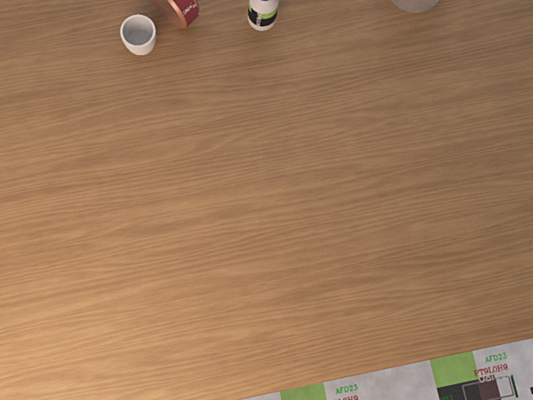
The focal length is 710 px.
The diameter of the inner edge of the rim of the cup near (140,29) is 45 mm.
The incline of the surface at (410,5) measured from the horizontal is 86 deg.
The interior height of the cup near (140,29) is 37 mm.
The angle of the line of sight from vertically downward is 11 deg.
